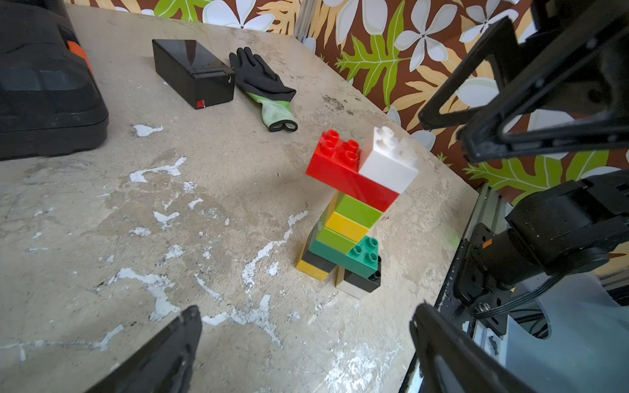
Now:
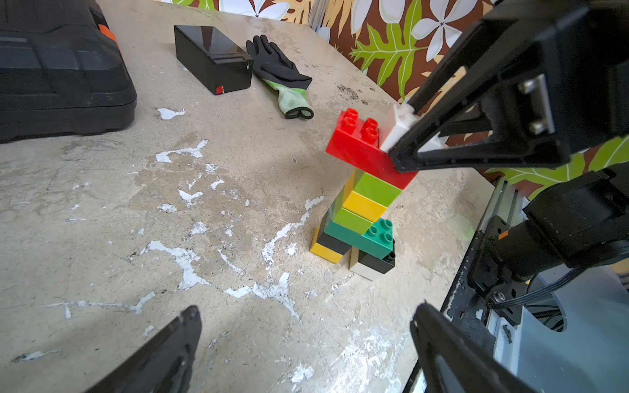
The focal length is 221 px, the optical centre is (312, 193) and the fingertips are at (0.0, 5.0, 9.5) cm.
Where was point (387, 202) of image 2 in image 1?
[369, 224]
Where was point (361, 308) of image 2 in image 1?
[345, 328]
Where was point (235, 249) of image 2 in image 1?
[213, 273]
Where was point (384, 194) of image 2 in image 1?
[365, 216]
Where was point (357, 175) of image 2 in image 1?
[338, 197]
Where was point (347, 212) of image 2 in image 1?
[330, 232]
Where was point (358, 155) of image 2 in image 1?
[338, 178]
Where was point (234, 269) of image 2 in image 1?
[211, 294]
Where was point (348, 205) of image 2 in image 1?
[331, 226]
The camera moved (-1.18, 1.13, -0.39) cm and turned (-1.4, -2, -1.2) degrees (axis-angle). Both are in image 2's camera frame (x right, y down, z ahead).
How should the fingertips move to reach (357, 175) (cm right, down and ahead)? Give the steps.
Match in image 1: (338, 197)
Lens distortion: small, but non-square pixels can throw off triangulation
Estimated depth ≈ 17.2 cm
Right of the camera = (x - centre x) × depth / focal length = (357 - 312) × 17.2 / 221 = 3.5 cm
Down from the camera = (y - centre y) × depth / focal length = (175 - 193) × 17.2 / 221 = -1.4 cm
Offset = (right, down, depth) - fingertips = (3.5, -1.4, 17.2) - (0.0, 5.0, 9.5) = (3.5, -6.4, 7.7) cm
Would the fingertips close on that exact spot? no
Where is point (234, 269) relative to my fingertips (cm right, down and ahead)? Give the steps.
Match in image 1: (211, 294)
Lens distortion: small
With the camera's turn undone = (211, 294) rotated by (1.4, 2, 1.2) degrees = (219, 284)
Parallax in x = 219 - 234 = -15 px
Pixels from centre = 219 - 312 = -93 px
Depth = (focal length × move right - pixels from centre × move ahead) / parallax = (221 × (-1.18) - (-93) × (-0.39)) / (-15) = (-260.78 - 36.27) / (-15) = -297.05 / (-15) = 19.8 cm
Right of the camera ≈ -7.0 cm
Down from the camera ≈ 6.4 cm
Offset = (right, down, depth) - fingertips = (-7.0, 6.4, 19.8) - (0.0, 5.0, 9.5) = (-7.0, 1.4, 10.3) cm
Would the fingertips close on that exact spot? no
